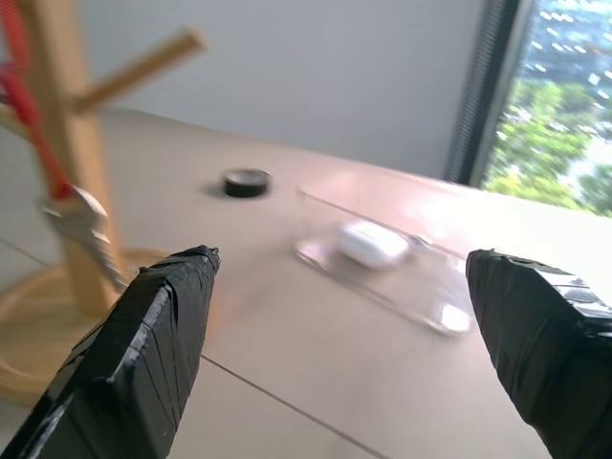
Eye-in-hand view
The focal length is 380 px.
Report the depth value at the spot at (x=160, y=382). No need to be exact.
0.06 metres
Which one is more in the foreground, the spot at (x=504, y=35) or the spot at (x=559, y=439)?
The spot at (x=559, y=439)
Which is further off, the spot at (x=228, y=180) or the spot at (x=167, y=358)?
The spot at (x=228, y=180)
What is the depth value of the spot at (x=96, y=297)? No need to be exact.
0.22 metres
camera to the spot at (x=17, y=369) distance pls
No need to be exact.
0.20 metres
